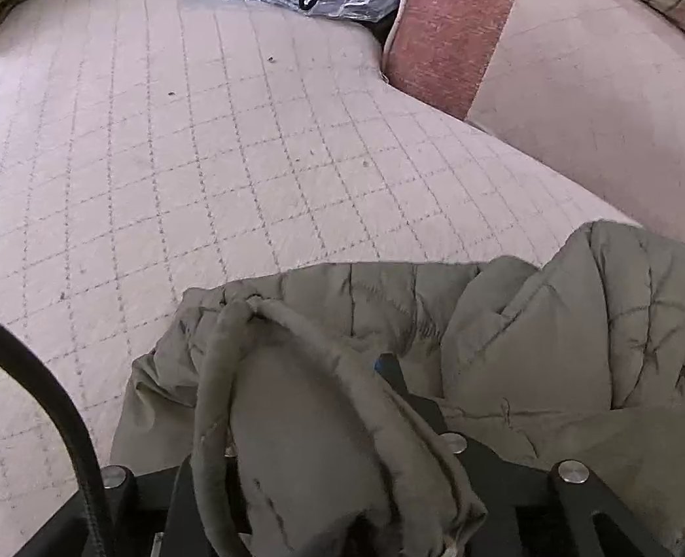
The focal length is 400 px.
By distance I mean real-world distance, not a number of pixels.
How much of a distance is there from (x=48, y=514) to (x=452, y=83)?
1.557 feet

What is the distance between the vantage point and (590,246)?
184mm

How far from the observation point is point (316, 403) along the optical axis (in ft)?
0.240

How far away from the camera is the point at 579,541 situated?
4.8cm

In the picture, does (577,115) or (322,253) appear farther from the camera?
(577,115)

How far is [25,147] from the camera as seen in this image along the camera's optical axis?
0.235m

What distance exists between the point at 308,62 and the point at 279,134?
10.1 cm

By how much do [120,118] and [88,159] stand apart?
4.6 cm

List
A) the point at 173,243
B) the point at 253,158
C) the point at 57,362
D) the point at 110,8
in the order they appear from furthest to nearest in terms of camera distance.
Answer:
the point at 110,8 → the point at 253,158 → the point at 173,243 → the point at 57,362

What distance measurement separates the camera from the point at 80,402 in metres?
0.179

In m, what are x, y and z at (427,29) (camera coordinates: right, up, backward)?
(0.087, 0.251, -0.346)

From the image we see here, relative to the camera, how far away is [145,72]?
0.289m

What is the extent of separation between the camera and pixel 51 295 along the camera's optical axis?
0.199m

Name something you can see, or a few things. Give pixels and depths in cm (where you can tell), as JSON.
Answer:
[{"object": "olive-green quilted jacket", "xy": [603, 336]}, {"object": "black cable", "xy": [14, 362]}, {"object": "pink bolster", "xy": [603, 101], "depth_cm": 31.4}, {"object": "pink quilted bed", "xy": [145, 140], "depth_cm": 26.3}]

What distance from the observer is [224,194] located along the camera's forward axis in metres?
0.261

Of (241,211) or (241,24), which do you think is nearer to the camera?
(241,211)

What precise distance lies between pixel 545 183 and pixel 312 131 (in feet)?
0.780

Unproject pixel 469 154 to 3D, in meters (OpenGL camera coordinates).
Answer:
(0.119, 0.115, -0.351)
